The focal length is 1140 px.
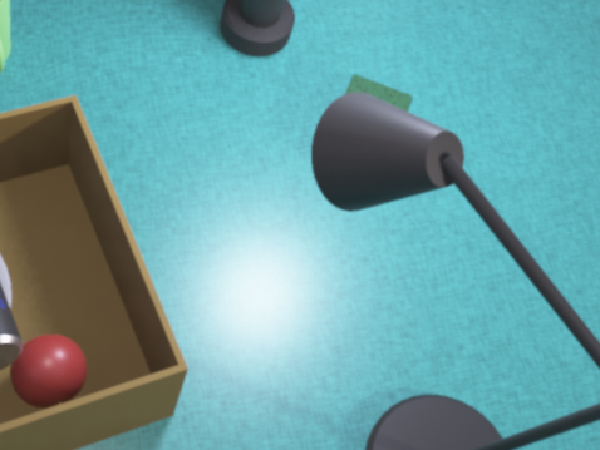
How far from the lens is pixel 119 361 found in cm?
110.1

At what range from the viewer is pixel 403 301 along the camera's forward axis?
1200mm

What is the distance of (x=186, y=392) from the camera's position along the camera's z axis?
3.618 feet

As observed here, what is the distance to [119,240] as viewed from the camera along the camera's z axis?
1066 millimetres

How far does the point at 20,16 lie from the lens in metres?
1.277

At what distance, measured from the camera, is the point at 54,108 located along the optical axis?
3.583 feet

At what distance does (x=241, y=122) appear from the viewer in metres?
1.268

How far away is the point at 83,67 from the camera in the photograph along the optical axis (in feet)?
4.137

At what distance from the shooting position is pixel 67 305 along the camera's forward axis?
111.8 centimetres
